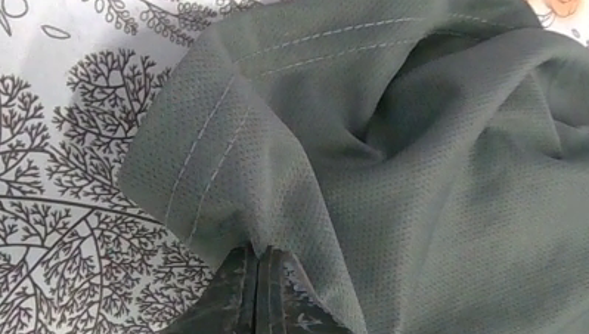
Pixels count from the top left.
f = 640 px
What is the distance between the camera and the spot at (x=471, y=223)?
From where the picture was taken, the spot at (x=471, y=223) is about 194 millimeters away.
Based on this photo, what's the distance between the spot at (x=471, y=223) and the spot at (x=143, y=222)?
The actual distance between the spot at (x=471, y=223) and the spot at (x=143, y=222) is close to 97 millimeters.
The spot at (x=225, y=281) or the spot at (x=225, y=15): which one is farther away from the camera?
Of the spot at (x=225, y=281) and the spot at (x=225, y=15), the more remote from the camera is the spot at (x=225, y=15).
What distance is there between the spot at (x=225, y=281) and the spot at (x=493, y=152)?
The distance separating the spot at (x=225, y=281) and the spot at (x=493, y=152) is roughly 116 millimeters.
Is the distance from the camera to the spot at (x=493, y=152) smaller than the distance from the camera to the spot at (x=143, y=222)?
No.
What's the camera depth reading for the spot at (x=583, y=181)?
The picture puts the spot at (x=583, y=181) at a depth of 207 millimeters.
